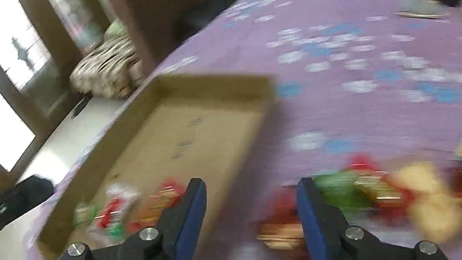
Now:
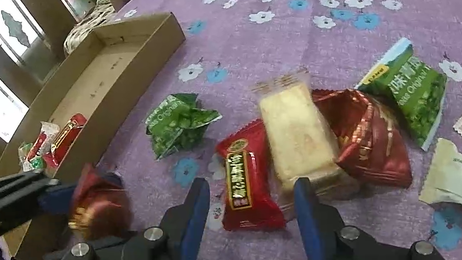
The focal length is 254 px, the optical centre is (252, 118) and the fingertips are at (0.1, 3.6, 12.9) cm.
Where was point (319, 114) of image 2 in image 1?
[443, 184]
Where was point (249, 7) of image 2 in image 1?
[340, 73]
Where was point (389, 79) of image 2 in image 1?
out of view
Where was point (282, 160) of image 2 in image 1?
[429, 222]
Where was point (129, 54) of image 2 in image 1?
[217, 113]
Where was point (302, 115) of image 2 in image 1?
[433, 185]
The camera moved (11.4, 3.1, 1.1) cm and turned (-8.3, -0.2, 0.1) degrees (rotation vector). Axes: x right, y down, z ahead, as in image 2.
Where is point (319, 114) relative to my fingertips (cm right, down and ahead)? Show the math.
Same point in image 1: (443, 184)
Lens distortion: too large to triangulate
Depth: about 15.0 cm
Right of the camera = (x - centre x) * depth / focal length = (319 - 252) * 15.0 / 254 = 4.0 cm
Down from the camera = (y - centre y) * depth / focal length = (114 - 118) * 15.0 / 254 = -0.2 cm
Offset = (right, down, depth) - fingertips = (4.0, -0.2, 15.0) - (0.1, 3.6, 12.9) = (3.9, -3.8, 2.1) cm
Would the fingertips close on that exact spot? no
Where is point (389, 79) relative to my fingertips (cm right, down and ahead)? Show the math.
Same point in image 1: out of view, so can't triangulate
Depth: about 12.8 cm
Right of the camera: about 7.8 cm
Down from the camera: about -2.2 cm
Offset = (right, down, depth) - fingertips = (7.8, -2.2, 12.8) - (0.1, 3.6, 12.9) = (7.7, -5.8, -0.1) cm
Would the fingertips close on that exact spot? no
